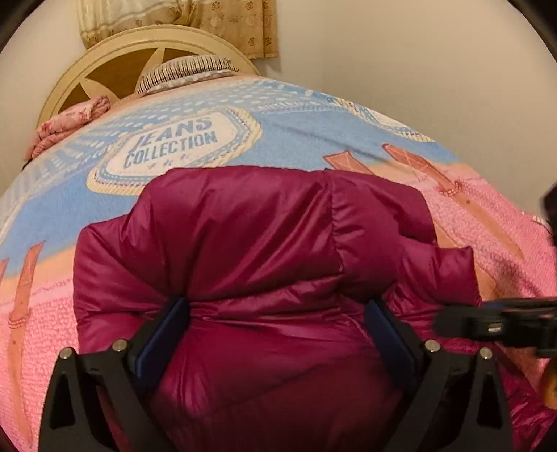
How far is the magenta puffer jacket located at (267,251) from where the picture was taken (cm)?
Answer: 11
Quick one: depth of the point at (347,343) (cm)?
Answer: 10
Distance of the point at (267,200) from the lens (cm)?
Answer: 11
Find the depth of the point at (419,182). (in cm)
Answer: 25
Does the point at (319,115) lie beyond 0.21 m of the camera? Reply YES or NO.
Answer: YES
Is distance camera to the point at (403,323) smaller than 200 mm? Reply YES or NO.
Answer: YES
